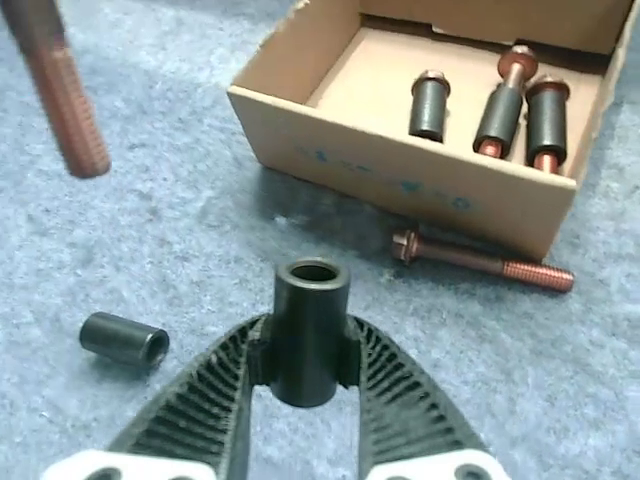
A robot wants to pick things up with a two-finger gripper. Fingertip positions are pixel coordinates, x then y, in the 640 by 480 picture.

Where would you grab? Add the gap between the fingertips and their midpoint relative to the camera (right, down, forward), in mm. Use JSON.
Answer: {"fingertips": [[103, 388], [150, 303]], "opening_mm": 40, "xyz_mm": [-91, 46, 202]}

